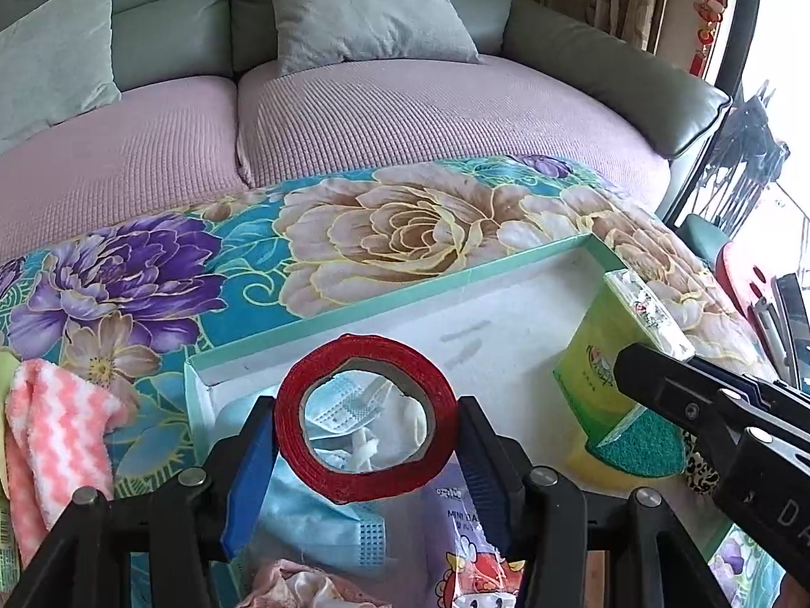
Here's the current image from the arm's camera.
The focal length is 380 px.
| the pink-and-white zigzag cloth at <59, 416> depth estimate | 5.3 in |
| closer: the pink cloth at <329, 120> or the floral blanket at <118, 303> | the floral blanket |
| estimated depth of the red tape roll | 4.6 in |
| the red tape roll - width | 2.2 in |
